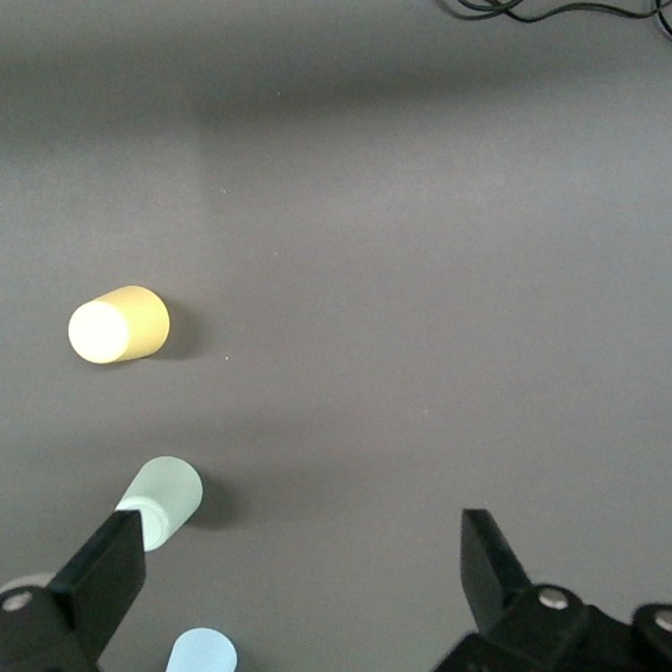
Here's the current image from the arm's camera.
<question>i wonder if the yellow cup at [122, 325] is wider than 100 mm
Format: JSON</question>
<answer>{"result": false}</answer>
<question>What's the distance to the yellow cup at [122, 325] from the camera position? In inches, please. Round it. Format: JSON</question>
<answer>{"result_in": 19}</answer>
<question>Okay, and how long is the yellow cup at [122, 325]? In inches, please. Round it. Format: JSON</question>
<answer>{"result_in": 4}</answer>
